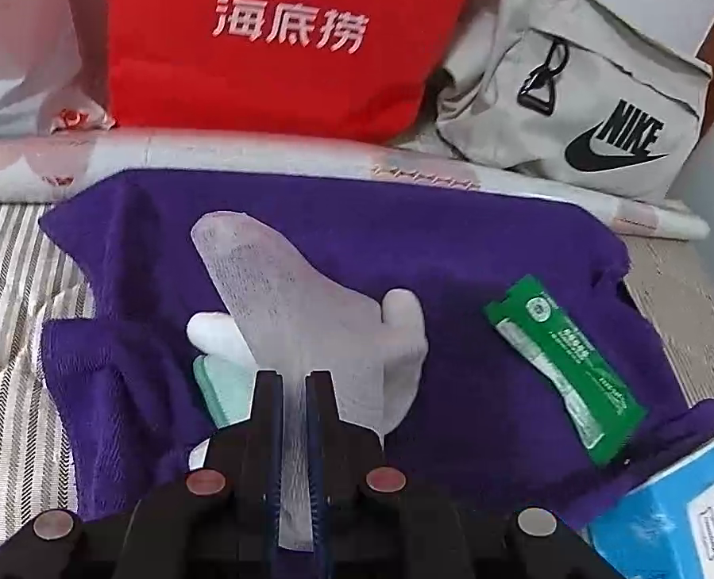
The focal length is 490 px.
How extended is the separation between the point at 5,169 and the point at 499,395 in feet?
0.977

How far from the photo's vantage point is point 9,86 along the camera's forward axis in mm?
206

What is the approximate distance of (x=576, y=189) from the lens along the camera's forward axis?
38.0 centimetres

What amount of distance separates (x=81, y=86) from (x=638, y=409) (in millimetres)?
428

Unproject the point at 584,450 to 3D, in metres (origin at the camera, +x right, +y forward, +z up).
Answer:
(0.137, 0.257, -0.095)

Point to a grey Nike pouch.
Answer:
(576, 90)

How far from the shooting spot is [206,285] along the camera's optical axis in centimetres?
23.3

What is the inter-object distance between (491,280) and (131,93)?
26.6 cm

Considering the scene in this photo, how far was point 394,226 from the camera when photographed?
11.45 inches

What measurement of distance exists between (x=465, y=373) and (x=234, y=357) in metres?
0.136

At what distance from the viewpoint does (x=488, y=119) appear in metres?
0.359

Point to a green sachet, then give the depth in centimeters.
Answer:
(563, 372), 27.7 centimeters

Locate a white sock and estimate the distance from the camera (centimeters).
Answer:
(275, 281), 15.0 centimeters

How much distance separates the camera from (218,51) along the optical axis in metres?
0.269

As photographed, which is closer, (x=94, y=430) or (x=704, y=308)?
(x=94, y=430)

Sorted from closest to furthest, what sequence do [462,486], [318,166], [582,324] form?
[462,486], [318,166], [582,324]

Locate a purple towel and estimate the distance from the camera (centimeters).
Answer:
(457, 258), 30.8 centimeters

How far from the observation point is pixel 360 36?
0.285 metres

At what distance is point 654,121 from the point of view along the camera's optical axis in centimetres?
37.8

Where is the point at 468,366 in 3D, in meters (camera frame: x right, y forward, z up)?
(0.062, 0.265, -0.043)

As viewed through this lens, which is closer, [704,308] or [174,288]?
[174,288]
